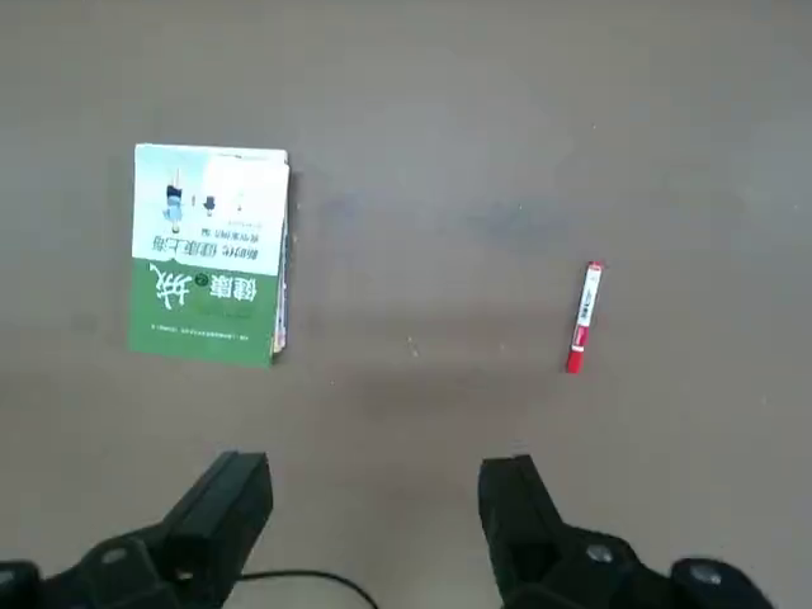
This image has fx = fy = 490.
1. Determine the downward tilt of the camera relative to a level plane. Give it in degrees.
approx. 82 deg
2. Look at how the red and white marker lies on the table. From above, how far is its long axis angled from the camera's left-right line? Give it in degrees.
approx. 81 deg
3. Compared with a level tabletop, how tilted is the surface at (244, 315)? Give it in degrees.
approx. 3 deg
